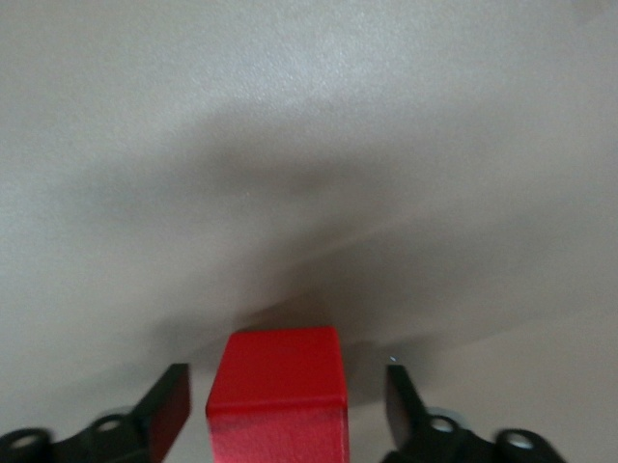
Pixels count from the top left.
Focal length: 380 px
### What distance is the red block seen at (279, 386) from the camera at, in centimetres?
13.8 centimetres or so.

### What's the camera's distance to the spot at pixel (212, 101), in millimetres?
145 millimetres or so.

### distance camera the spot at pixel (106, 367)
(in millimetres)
That's 176 millimetres.

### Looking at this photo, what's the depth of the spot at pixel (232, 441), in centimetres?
The depth is 13.0 centimetres.

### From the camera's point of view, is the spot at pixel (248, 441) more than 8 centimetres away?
yes

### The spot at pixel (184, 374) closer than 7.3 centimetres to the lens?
no

